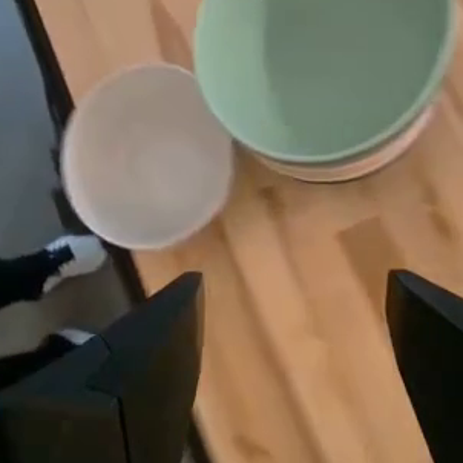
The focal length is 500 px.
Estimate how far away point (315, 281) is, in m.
0.430
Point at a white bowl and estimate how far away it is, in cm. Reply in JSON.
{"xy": [147, 169], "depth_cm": 47.5}
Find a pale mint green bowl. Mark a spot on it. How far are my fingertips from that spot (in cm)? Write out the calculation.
Where the fingertips would meet: at (301, 293), depth ~ 10.9 cm
Pale mint green bowl: at (325, 29), depth ~ 33.4 cm
Ahead = object depth - fingertip depth = 33.4 - 10.9 = 22.5 cm
Right of the fingertips ~ 3.8 cm
Down from the fingertips ~ -13.8 cm
Distance = sqrt(ahead**2 + right**2 + down**2) = sqrt(22.5**2 + 3.8**2 + (-13.8)**2) = 26.7 cm
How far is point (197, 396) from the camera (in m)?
0.453
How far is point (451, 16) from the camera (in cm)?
25.8
